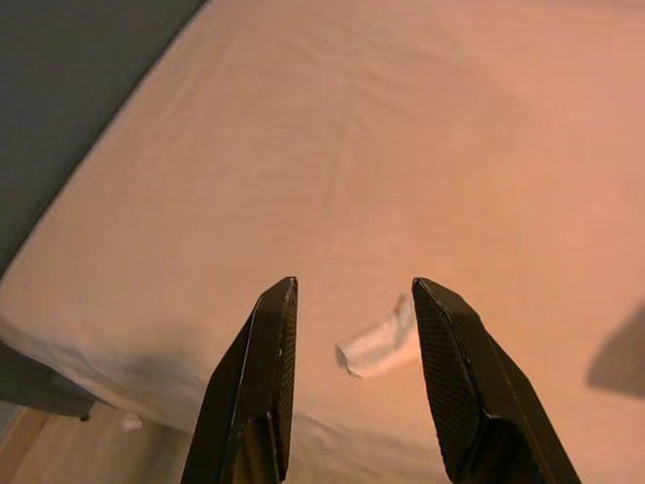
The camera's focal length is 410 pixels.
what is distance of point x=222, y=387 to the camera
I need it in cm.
7.4 cm.
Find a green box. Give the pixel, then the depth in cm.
Not in the image.
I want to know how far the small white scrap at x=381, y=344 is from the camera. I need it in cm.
40.4 cm.
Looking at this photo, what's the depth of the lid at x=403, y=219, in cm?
Not visible.
